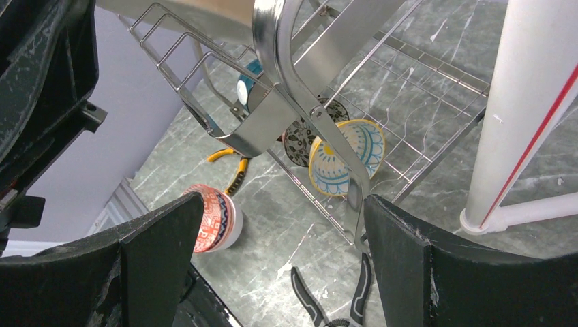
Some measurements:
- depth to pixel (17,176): 6 inches.
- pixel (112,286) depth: 3 inches.
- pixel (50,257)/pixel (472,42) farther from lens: Pixel (472,42).
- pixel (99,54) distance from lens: 25 inches.
